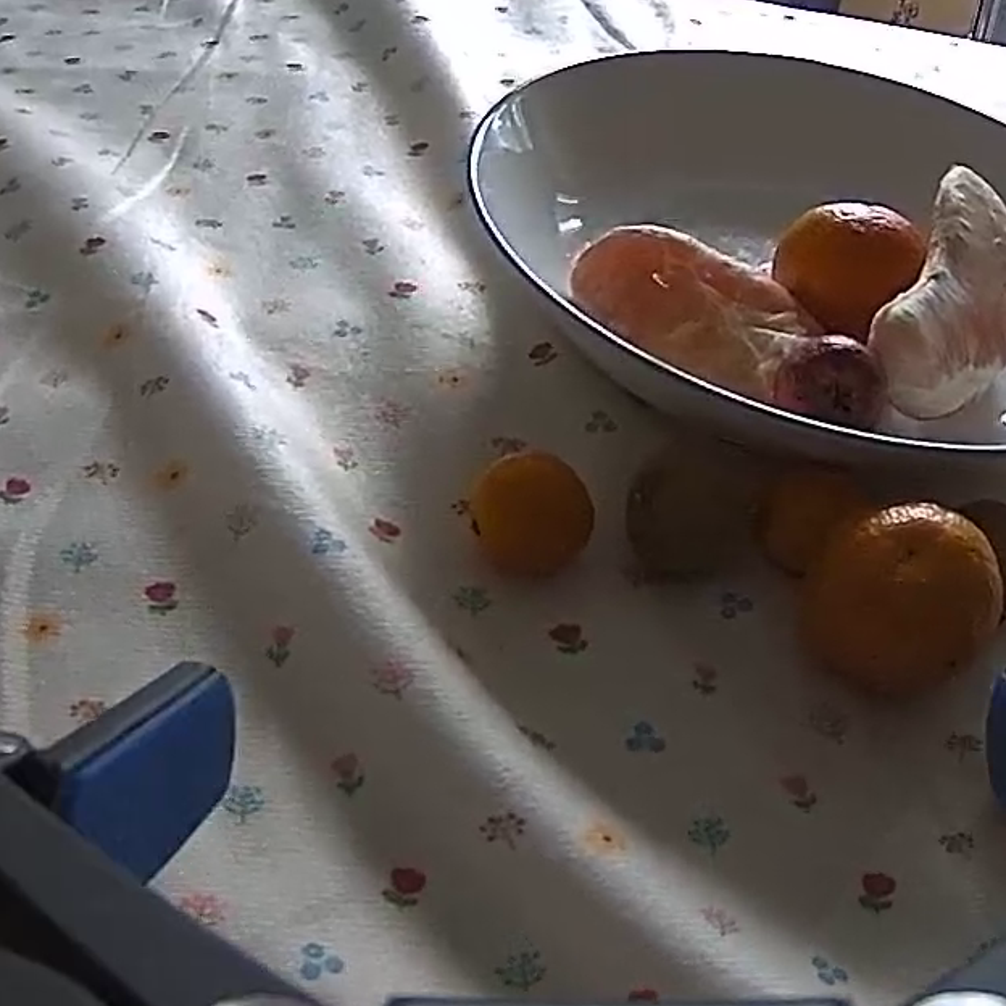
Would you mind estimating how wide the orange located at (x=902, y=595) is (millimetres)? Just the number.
41
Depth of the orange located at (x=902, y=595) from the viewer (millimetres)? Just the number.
221
